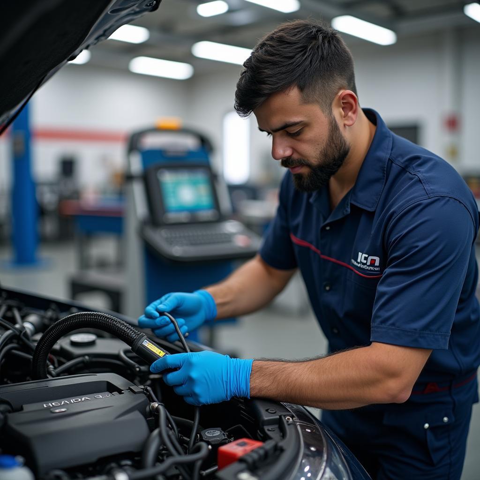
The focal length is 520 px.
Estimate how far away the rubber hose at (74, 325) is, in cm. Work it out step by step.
Endpoints: (31, 373), (140, 332)
True span ≈ 21.1 cm
Apparent span = √((140 − 31)² + (373 − 332)²) = 116 px
Distance = focal length × true span ÷ apparent span = 520 × 21.1 ÷ 116 = 94.6 cm
